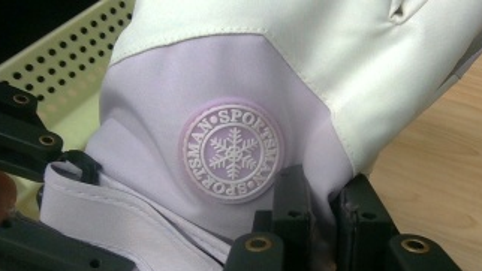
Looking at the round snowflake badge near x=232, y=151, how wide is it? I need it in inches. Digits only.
1.1
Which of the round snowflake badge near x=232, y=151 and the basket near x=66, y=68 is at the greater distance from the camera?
basket
